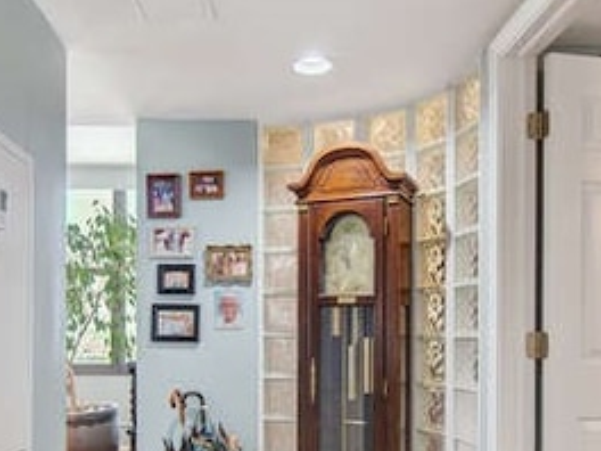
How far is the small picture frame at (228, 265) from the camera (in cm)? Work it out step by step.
Edges: (203, 265), (253, 265)
Physical span: about 25.4 cm
Span in pixels = 253 - 203 = 50 px
Focal length: about 780 px
Distance from the camera = focal length * physical span / span in pixels = 780 * 25.4 / 50 = 396.2 cm
